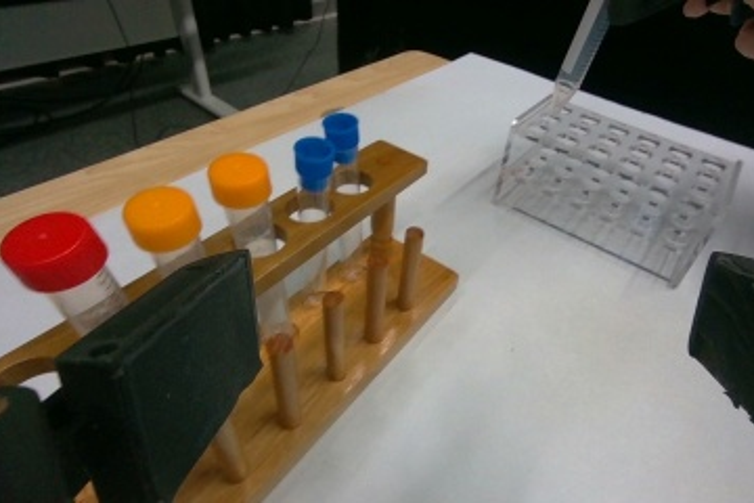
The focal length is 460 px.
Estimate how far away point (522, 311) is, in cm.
29.6
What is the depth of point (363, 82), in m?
0.58
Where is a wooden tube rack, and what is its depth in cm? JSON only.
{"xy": [275, 445], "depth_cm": 19.8}
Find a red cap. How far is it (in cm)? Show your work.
Position in the image: (53, 250)
Edges: (31, 219), (74, 283)
Apparent size = √((74 − 31)² + (283 − 219)²) = 77 px
Real size ≈ 2.1 cm
Distance from the camera = focal length × real size ÷ apparent size = 460 × 2.1 ÷ 77 = 12.5 cm
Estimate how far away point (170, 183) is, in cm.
35.0
